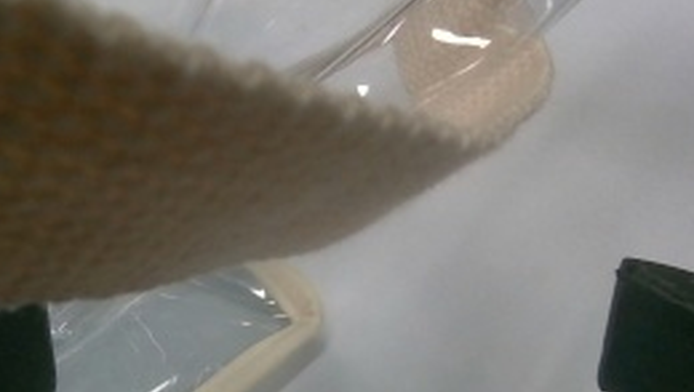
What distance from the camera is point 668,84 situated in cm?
34.4

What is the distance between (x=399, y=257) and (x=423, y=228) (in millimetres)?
19

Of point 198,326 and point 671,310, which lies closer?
point 671,310

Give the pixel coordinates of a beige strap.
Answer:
(36, 140)

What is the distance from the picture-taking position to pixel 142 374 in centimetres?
14.2

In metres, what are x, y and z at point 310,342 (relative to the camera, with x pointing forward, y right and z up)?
(0.165, -0.011, -0.042)

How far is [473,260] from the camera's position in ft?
0.68

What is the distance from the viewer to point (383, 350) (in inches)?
6.66

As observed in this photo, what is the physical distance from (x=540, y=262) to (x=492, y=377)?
5.7 centimetres

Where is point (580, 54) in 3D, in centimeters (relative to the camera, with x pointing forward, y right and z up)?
(35.1, 12.8, 7.8)

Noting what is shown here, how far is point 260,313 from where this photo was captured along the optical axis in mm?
162

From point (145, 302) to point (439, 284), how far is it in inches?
3.72

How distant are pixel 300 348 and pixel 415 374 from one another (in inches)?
1.32

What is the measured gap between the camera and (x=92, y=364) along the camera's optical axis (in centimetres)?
14.1

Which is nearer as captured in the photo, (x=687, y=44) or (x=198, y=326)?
(x=198, y=326)

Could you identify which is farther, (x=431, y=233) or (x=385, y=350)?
(x=431, y=233)

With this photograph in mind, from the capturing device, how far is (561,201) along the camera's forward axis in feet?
0.80

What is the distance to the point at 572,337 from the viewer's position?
0.623 feet
